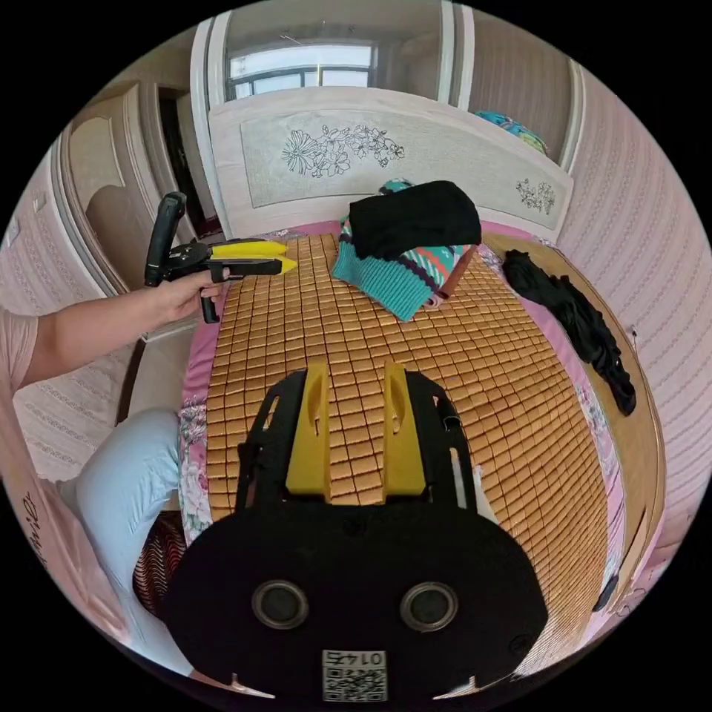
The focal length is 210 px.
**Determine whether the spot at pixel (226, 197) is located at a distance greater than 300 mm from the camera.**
yes

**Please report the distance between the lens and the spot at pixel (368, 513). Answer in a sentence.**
It's 47 mm away.

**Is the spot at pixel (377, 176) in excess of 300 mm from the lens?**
yes

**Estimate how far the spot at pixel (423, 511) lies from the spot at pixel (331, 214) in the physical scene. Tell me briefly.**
Straight line: 834 mm.

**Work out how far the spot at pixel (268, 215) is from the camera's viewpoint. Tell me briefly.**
Looks like 576 mm.

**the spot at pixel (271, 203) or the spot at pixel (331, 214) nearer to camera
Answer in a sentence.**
That would be the spot at pixel (271, 203).

